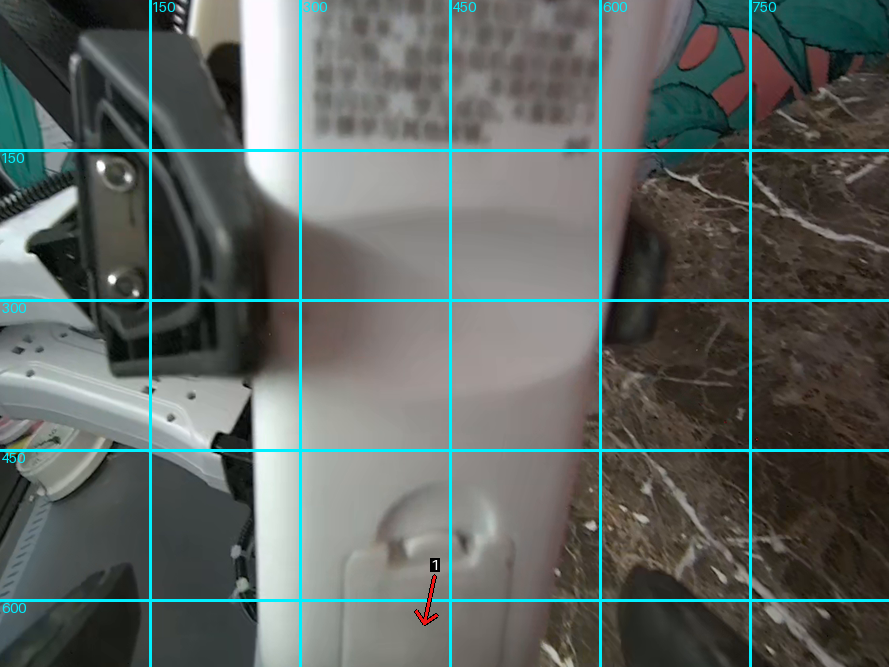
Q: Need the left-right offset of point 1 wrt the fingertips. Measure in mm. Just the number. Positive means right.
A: +9
